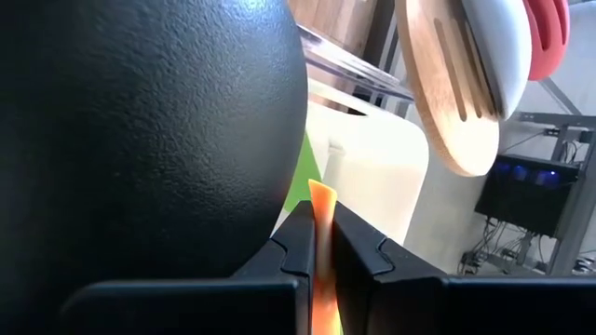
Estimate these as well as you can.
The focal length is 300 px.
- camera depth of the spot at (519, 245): 227 centimetres
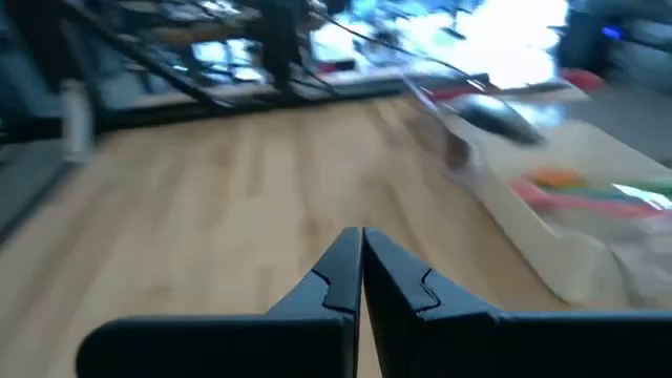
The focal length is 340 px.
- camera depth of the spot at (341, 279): 7 centimetres
